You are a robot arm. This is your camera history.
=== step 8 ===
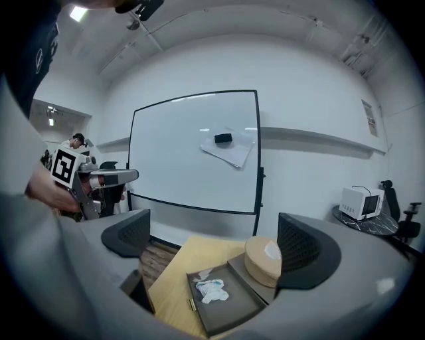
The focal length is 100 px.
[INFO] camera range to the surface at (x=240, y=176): 0.652 m
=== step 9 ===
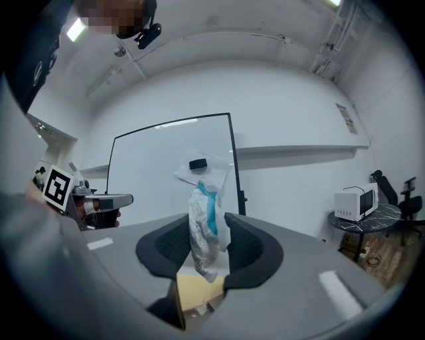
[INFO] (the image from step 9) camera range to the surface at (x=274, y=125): 0.829 m
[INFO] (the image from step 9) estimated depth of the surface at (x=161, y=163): 0.686 m
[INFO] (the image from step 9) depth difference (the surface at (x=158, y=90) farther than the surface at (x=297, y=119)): 0.345 m
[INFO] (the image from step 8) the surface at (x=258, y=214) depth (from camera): 0.630 m
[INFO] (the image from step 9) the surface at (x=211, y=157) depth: 0.652 m
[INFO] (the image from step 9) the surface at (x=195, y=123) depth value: 0.728 m
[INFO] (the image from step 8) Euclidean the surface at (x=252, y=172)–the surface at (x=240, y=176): 0.088 m
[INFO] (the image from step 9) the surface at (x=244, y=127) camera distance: 0.858 m
